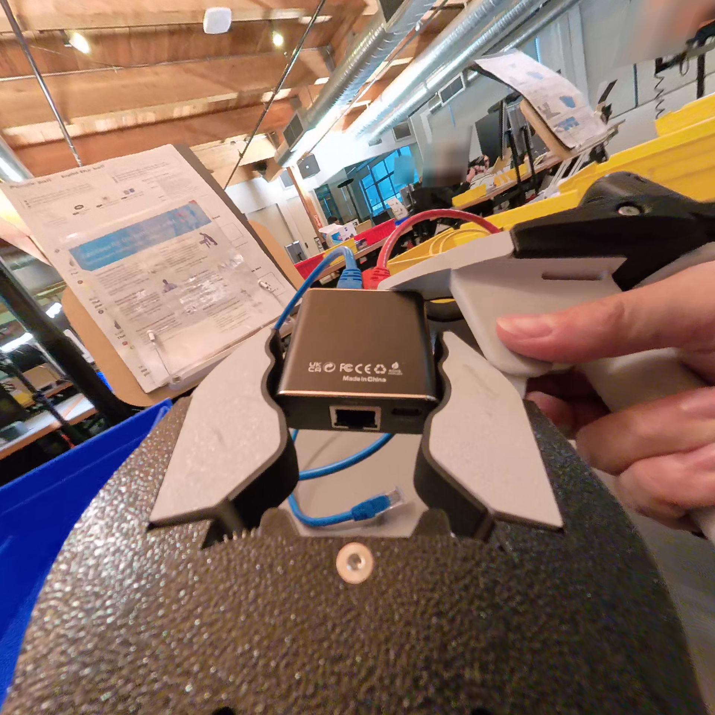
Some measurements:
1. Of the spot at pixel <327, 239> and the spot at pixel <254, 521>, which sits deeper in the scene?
The spot at pixel <327, 239>.
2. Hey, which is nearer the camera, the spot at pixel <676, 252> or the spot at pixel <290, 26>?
The spot at pixel <676, 252>.
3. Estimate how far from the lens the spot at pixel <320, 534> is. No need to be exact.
~23 cm.
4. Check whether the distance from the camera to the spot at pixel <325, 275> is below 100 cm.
No.
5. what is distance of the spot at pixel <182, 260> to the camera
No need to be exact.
~51 cm.
